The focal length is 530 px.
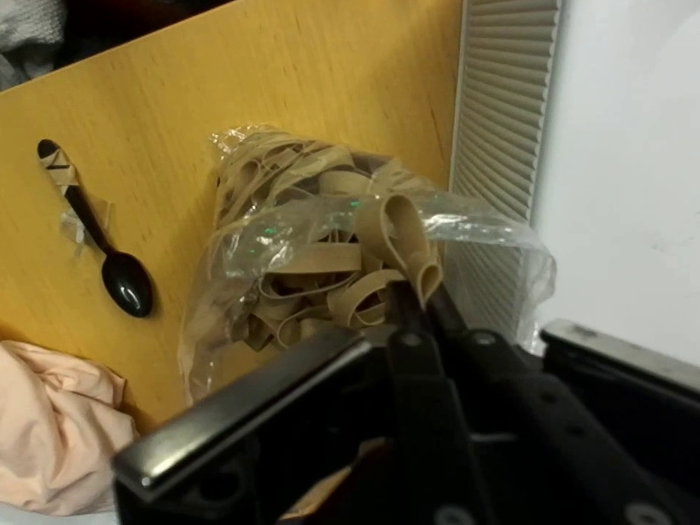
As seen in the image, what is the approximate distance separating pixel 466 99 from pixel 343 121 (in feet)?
0.287

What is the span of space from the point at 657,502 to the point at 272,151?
0.276 meters

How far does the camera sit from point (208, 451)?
87mm

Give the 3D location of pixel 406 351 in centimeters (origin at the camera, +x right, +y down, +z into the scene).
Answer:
(1.3, 2.1, 12.5)

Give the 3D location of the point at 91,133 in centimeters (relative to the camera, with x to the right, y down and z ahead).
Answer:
(-19.5, -9.8, 39.6)

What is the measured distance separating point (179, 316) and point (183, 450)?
0.386 m

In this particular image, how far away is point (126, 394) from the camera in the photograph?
48.4 centimetres

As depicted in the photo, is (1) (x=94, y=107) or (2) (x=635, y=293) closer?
(2) (x=635, y=293)

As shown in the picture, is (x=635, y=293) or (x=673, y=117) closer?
(x=673, y=117)

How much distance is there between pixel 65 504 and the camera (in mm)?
432

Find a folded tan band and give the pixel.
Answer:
(398, 226)

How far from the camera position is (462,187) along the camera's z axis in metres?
0.383

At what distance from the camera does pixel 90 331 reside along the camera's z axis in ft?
1.505

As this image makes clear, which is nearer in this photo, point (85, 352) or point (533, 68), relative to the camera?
point (533, 68)

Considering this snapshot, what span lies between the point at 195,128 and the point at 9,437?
10.95 inches

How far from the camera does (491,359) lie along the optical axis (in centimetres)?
12.4

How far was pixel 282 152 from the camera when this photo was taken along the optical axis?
1.021 ft

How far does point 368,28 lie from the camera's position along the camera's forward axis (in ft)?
1.198
